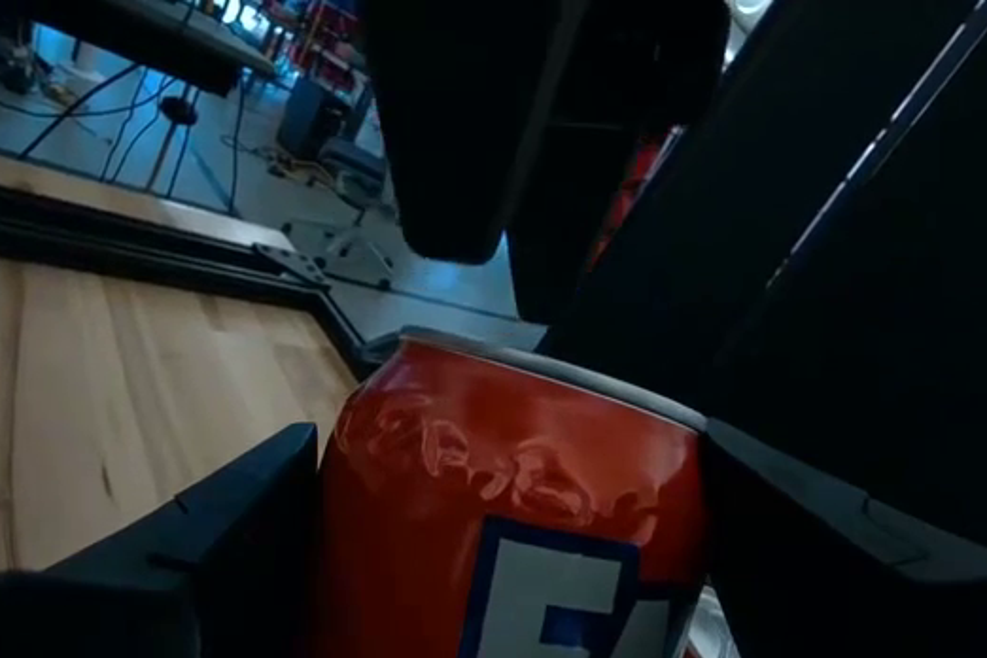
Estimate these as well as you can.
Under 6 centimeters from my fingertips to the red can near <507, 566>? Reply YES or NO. YES.
